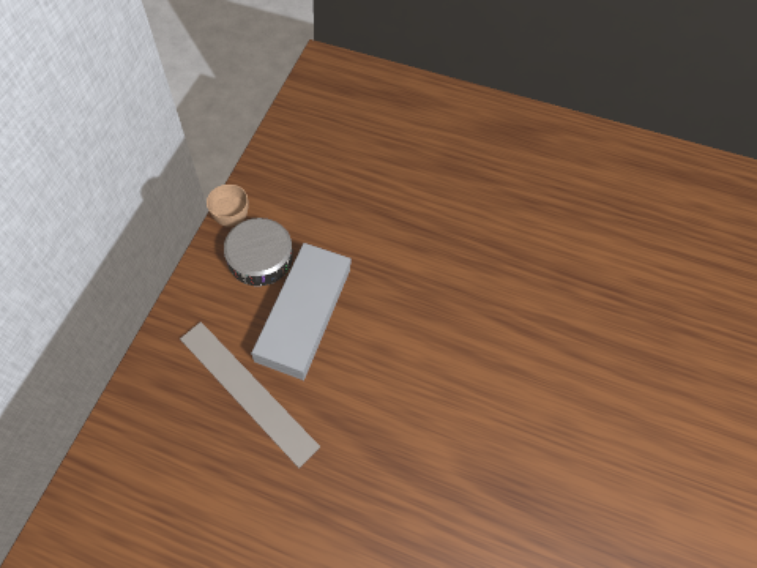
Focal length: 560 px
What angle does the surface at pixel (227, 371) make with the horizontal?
around 0 deg

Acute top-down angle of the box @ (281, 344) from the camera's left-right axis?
around 71 deg

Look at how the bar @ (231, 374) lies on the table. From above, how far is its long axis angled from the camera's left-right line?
around 43 deg

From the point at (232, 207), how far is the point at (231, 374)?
around 23.7 cm

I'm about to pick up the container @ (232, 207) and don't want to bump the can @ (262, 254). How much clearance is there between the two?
around 1.6 cm

